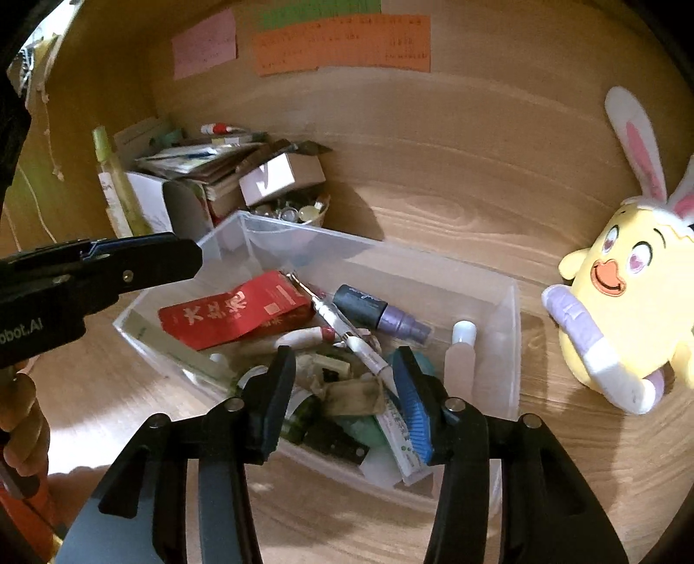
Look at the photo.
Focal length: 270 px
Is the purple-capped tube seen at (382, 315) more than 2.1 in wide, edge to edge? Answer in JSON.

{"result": false}

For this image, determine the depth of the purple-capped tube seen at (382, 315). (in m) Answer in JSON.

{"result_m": 0.218}

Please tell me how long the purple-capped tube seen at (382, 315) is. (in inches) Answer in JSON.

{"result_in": 3.4}

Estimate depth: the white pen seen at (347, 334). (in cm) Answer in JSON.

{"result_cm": 19.9}

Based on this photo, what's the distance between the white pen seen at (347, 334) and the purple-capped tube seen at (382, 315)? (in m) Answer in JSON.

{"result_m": 0.037}

